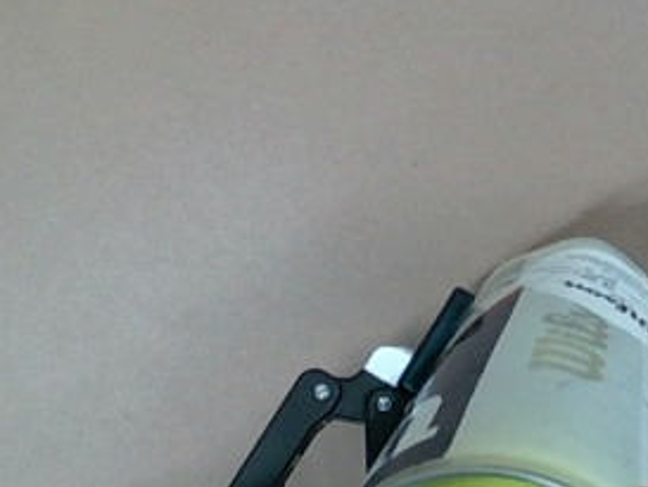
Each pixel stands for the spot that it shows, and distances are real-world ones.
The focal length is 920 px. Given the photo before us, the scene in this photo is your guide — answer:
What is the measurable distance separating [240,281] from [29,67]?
0.404 ft

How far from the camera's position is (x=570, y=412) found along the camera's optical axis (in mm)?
178

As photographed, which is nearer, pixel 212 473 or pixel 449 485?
pixel 449 485

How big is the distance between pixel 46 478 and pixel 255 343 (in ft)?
0.431

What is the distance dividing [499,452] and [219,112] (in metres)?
0.250

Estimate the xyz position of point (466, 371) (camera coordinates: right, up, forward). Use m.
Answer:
(0.033, -0.029, 0.208)

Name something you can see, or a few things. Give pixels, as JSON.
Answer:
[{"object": "clear ball can", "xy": [547, 414]}]

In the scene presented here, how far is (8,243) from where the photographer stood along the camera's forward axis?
1.408ft

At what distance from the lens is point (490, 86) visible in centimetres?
34.4

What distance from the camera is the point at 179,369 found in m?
0.413

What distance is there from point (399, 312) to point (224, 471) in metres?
0.114

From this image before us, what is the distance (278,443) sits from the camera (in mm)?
273

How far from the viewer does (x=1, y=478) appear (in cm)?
45.8

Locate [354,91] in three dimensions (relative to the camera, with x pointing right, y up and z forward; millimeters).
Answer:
(13, 58, 362)

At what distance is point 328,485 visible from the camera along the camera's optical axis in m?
0.397

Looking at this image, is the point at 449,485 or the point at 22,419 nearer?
the point at 449,485

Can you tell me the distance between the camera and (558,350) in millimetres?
212

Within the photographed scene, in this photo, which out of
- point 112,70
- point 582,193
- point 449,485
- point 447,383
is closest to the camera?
point 449,485
